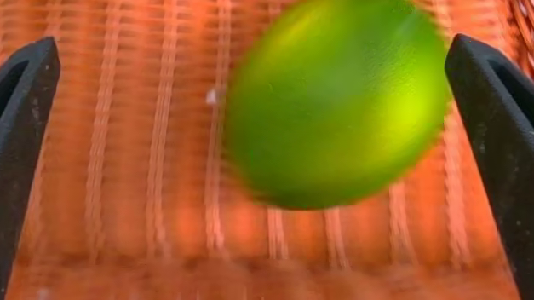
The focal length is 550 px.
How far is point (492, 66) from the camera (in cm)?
11.0
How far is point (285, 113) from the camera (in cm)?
19.4
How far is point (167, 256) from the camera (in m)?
0.22
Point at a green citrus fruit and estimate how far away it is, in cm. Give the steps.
Pixel: (336, 107)
Endpoints: (249, 187), (424, 12)
Size in the image = √((424 - 249)² + (187 - 12)²) = 247 px
Physical size ≈ 9.0 cm
Distance from the camera = focal length · physical size / size in the image = 550 · 9.0 / 247 = 20.0 cm
